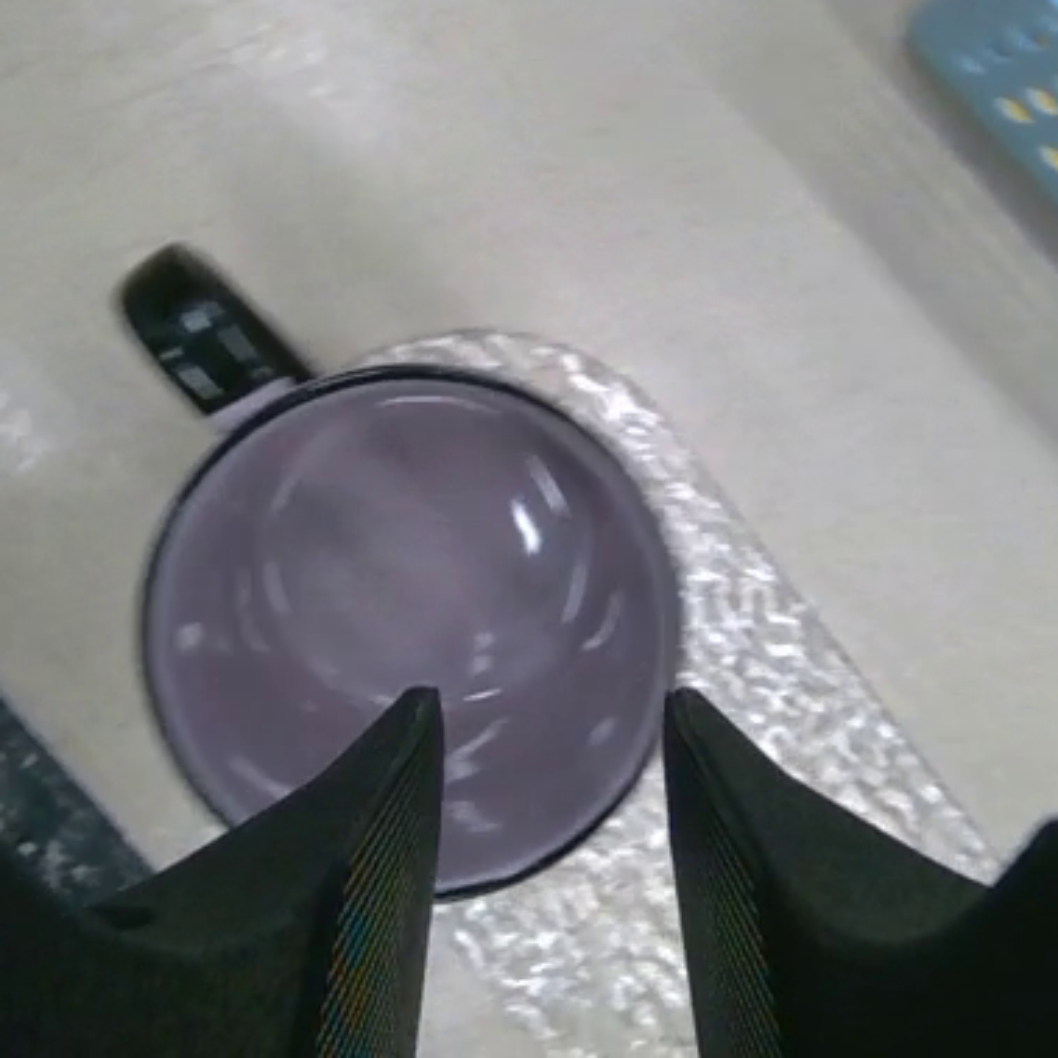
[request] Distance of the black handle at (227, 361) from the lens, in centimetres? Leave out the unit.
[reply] 20.2
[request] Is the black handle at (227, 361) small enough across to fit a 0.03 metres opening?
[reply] yes
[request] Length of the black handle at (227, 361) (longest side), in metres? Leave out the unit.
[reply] 0.032
